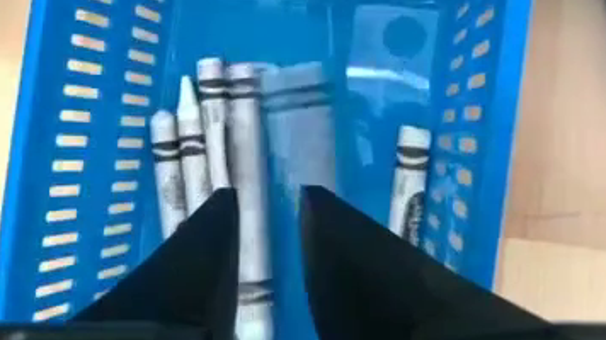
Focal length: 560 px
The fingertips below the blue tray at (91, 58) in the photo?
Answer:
Yes
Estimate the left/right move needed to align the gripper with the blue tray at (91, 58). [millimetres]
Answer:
47 mm left
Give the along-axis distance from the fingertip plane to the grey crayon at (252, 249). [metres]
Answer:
Approximately 0.044 m
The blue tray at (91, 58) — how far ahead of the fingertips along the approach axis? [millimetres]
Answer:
Approximately 55 mm
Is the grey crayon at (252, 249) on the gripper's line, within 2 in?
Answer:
Yes
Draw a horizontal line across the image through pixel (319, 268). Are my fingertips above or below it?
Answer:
Above
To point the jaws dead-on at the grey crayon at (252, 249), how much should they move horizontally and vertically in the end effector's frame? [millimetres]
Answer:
2 mm left, 40 mm down
